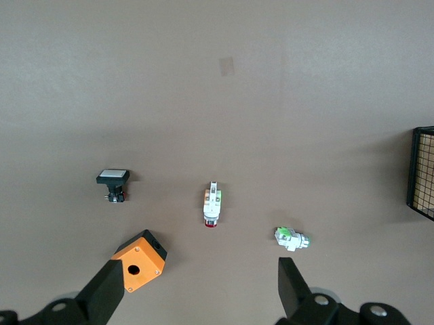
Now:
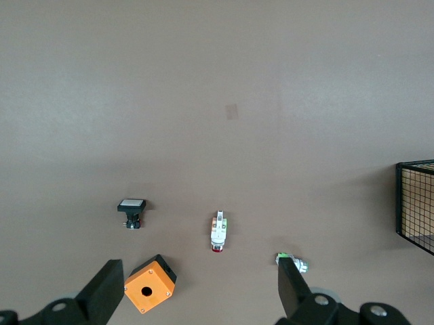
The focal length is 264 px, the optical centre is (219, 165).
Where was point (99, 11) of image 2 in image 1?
out of view
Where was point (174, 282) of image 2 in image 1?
[164, 258]
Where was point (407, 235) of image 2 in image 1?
[419, 207]
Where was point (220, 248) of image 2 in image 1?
[213, 222]
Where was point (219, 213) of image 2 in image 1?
[212, 185]
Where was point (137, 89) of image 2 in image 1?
[112, 37]
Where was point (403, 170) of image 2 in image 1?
[422, 135]
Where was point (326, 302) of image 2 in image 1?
on the gripper
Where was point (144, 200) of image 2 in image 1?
[127, 171]
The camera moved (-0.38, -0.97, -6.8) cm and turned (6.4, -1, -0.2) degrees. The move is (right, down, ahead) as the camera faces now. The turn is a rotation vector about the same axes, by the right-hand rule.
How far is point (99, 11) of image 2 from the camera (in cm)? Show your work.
Same point in image 1: out of view, so can't triangulate
Depth: about 50.2 cm
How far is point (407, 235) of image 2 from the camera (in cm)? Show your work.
Same point in image 1: (419, 207)
Lens distortion: small
Corrected for the turn = (419, 207) rotated by (-6.4, 1, 0.2) degrees = (431, 239)
Disparity in x = 431 - 407 = 24 px
Pixels from centre = 431 - 219 = 212 px
Depth = (focal length * move right - pixels from centre * move ahead) / disparity = (264 * (-0.38) - 212 * (-6.8)) / 24 = (-100.32 - (-1441.6)) / 24 = 1341.28 / 24 = 55.9 cm
